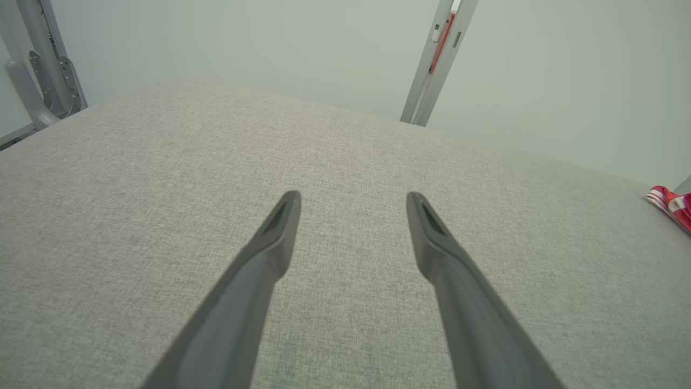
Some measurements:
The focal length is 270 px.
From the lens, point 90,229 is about eighteen centimetres away.
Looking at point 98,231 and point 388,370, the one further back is point 98,231.
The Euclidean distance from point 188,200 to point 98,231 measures six centimetres.
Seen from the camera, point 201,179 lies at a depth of twenty-four centimetres.
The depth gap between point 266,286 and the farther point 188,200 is fourteen centimetres.
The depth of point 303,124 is thirty-six centimetres.
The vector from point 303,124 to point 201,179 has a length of sixteen centimetres.
